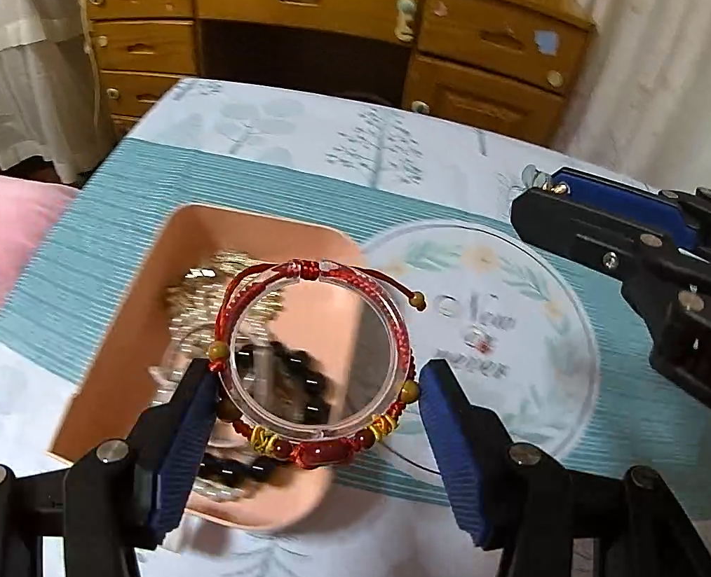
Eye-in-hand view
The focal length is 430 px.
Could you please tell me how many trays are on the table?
One tray
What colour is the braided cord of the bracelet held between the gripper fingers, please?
Red
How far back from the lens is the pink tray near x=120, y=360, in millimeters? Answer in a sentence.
Seen from the camera, the pink tray near x=120, y=360 lies at a depth of 210 millimetres.
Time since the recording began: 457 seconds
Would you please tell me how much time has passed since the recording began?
457 seconds
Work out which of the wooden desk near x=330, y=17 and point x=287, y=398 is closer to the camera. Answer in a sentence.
The wooden desk near x=330, y=17 and point x=287, y=398 differ in depth, and the closer of them is point x=287, y=398.
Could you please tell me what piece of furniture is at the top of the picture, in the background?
It is a wooden desk with drawers.
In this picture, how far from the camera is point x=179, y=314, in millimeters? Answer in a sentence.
The estimated depth of point x=179, y=314 from the camera is 254 millimetres.
